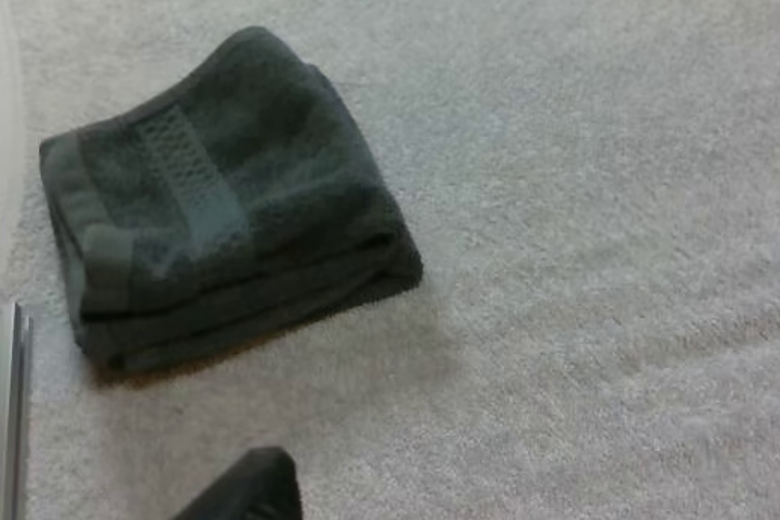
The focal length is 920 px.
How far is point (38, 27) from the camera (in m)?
0.559
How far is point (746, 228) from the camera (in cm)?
43.7
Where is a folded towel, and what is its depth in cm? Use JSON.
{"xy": [224, 207], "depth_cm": 41.9}
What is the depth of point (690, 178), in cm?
45.7
